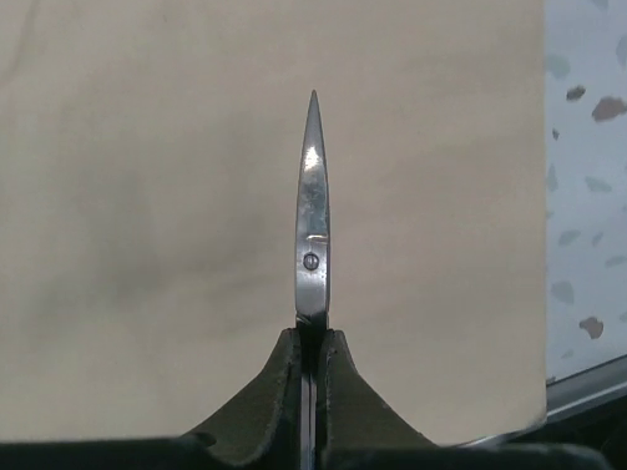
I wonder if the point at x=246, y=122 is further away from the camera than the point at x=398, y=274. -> nope
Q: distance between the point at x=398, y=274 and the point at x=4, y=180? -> It comes to 180 millimeters.
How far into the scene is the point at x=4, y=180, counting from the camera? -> Looks like 207 millimeters.
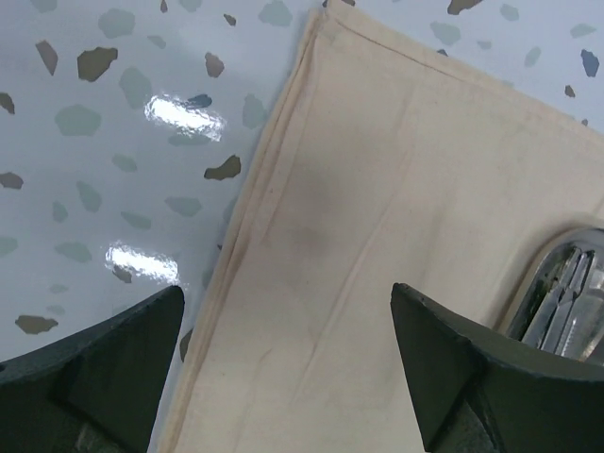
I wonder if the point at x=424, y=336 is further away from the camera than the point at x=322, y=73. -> nope
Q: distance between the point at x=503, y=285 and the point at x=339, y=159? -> It comes to 128 millimeters.
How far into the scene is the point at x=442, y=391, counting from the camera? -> Looks like 97 millimeters.
